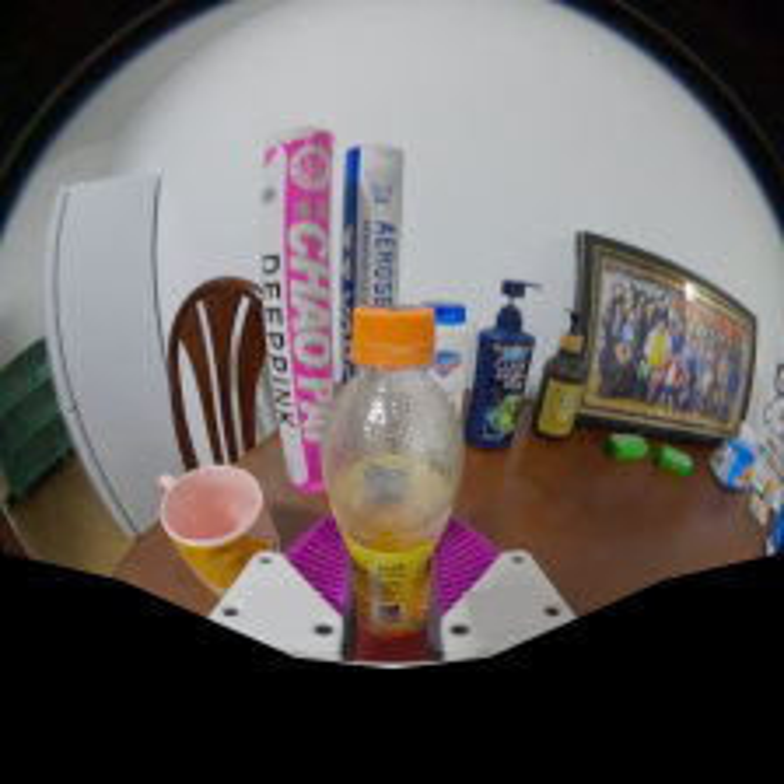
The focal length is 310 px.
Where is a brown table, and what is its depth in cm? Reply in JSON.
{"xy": [561, 516], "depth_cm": 30.7}
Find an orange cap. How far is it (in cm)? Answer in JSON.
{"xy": [393, 337], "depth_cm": 8.4}
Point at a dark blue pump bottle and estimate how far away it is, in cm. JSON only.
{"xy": [512, 362], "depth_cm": 37.6}
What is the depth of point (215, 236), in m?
0.717
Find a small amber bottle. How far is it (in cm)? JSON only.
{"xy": [565, 383], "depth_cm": 40.9}
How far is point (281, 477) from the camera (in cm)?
36.7
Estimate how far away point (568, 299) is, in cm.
50.8
